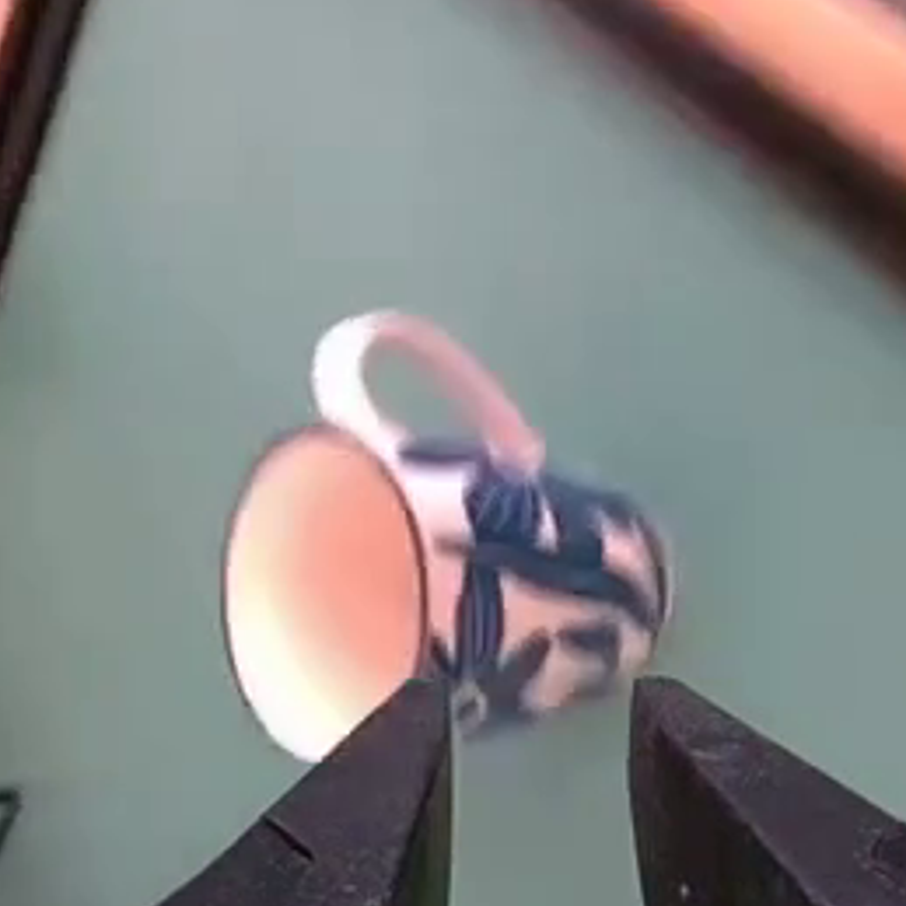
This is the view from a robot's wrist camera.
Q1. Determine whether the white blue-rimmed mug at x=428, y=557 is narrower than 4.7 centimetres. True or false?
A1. False

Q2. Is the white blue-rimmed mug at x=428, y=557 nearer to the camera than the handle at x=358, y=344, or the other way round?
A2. The white blue-rimmed mug

